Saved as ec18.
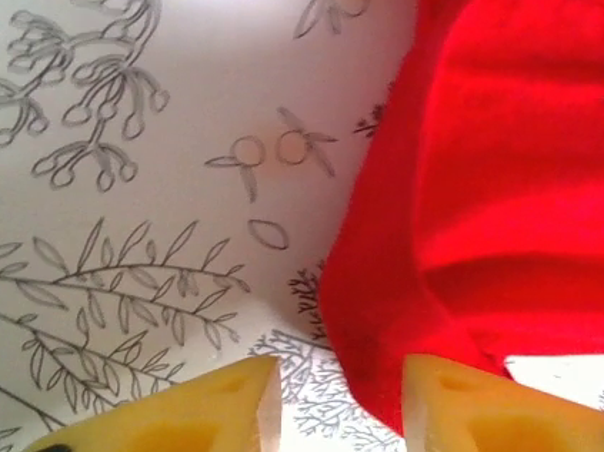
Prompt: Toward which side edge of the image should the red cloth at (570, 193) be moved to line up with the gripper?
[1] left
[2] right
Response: 1

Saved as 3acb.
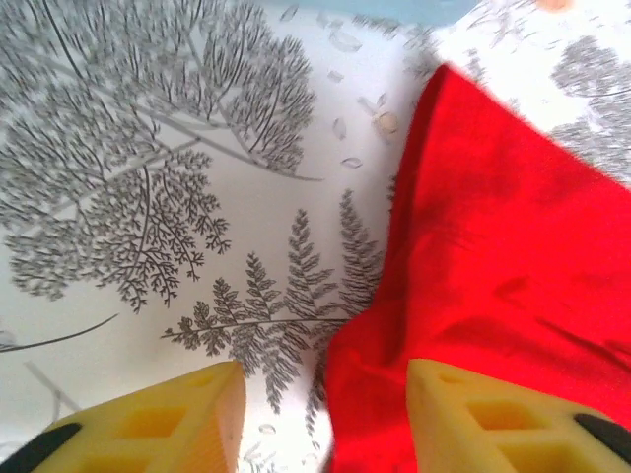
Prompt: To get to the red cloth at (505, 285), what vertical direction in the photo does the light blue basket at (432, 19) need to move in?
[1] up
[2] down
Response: 2

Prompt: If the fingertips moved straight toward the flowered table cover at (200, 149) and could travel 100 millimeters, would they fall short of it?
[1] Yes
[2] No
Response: 2

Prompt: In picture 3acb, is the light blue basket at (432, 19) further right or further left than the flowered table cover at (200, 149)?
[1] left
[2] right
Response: 2

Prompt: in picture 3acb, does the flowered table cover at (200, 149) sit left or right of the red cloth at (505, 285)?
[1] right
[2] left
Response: 2

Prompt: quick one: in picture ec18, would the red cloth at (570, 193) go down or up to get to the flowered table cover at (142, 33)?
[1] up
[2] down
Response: 1

